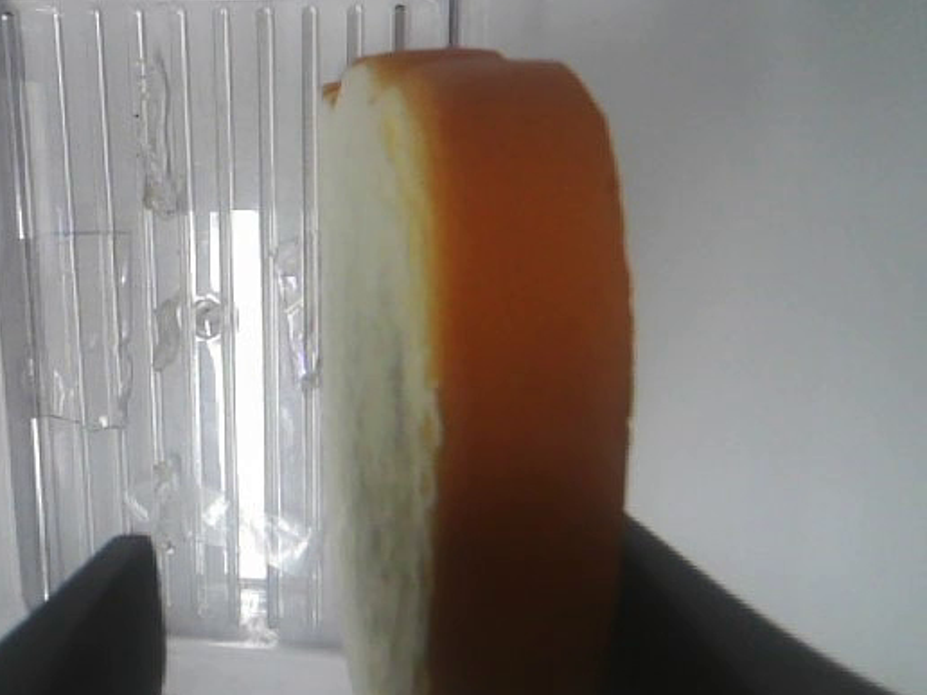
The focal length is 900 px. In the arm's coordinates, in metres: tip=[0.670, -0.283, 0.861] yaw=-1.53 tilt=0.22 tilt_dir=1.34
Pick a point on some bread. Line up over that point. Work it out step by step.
Bread: at (478, 311)
Going straight down, the gripper lands at: (436, 341)
Offset right in the picture ≈ 0.015 m
Offset up in the picture ≈ 0.043 m
Picture right, in the arm's axes = (cos(yaw), sin(yaw)) = (cos(-1.53), sin(-1.53)) = (0.041, -0.999)
Picture up, in the arm's axes = (-sin(yaw), cos(yaw)) = (0.999, 0.041)
Move = offset right × picture right + offset up × picture up = 0.015 × (0.041, -0.999) + 0.043 × (0.999, 0.041) = (0.044, -0.013) m
Target = tip + move = (0.670, -0.283) + (0.044, -0.013) = (0.714, -0.296) m
Distance to move = √(0.044² + (-0.013)²) = 0.046 m
Lined up to begin with (within 0.02 m)? 0.046 ≥ 0.02, so no
